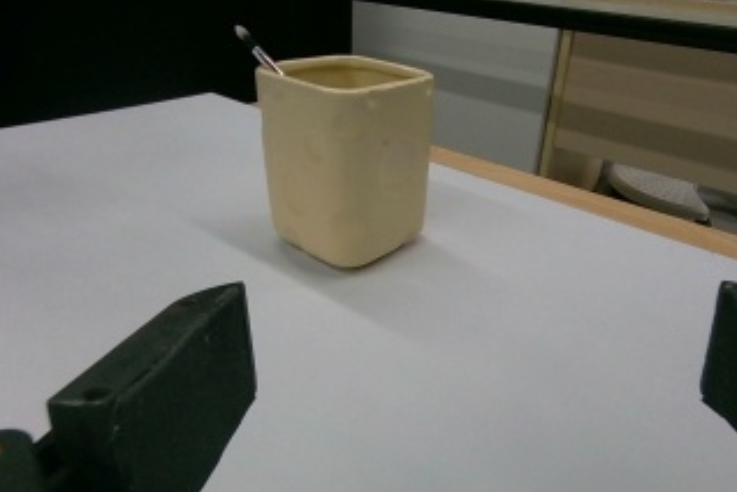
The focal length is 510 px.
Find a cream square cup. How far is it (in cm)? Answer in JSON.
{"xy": [348, 103], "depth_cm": 24.9}
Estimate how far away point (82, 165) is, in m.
0.420
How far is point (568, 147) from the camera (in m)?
1.470
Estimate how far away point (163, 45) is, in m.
1.095
